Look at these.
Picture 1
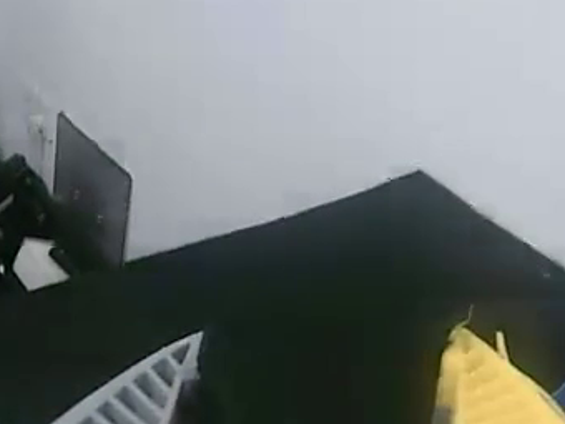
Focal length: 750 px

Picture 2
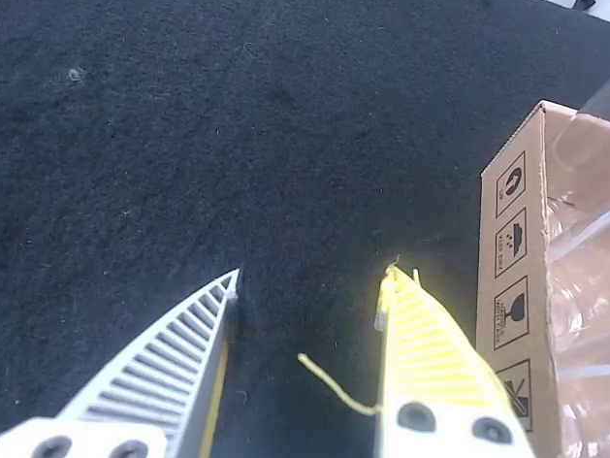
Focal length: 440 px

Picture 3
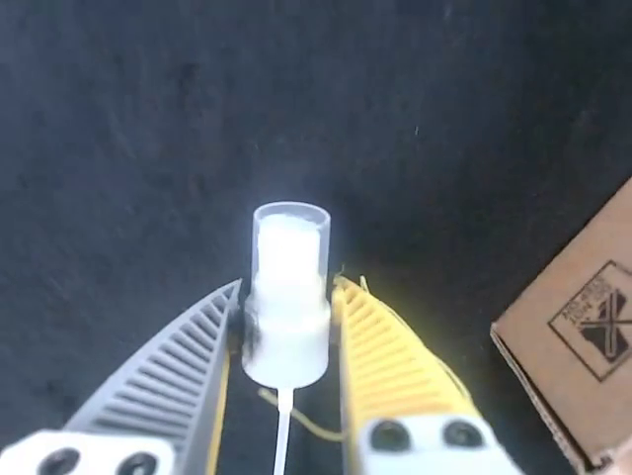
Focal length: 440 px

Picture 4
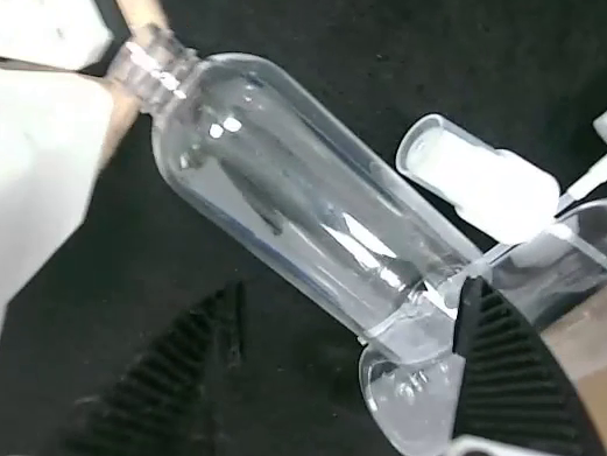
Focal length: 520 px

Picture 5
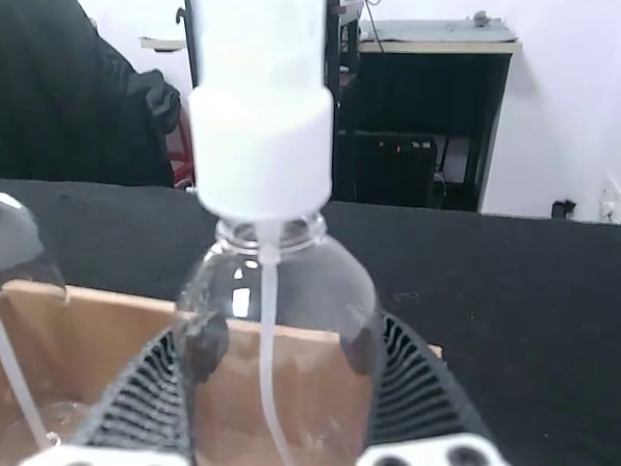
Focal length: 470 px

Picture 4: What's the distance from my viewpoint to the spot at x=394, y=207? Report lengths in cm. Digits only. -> 16.9
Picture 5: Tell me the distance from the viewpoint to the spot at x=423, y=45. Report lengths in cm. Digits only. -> 132.1
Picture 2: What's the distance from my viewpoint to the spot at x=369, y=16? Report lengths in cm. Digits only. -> 28.1
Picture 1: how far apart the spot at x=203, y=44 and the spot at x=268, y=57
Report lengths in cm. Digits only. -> 14.8
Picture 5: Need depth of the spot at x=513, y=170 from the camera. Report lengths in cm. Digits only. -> 161.4
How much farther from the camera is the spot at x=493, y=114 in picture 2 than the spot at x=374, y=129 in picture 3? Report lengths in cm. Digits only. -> 12.2
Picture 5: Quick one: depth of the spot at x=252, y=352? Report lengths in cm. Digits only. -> 9.4
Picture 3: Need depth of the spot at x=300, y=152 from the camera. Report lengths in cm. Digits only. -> 11.4
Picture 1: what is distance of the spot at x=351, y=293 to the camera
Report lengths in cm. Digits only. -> 67.3
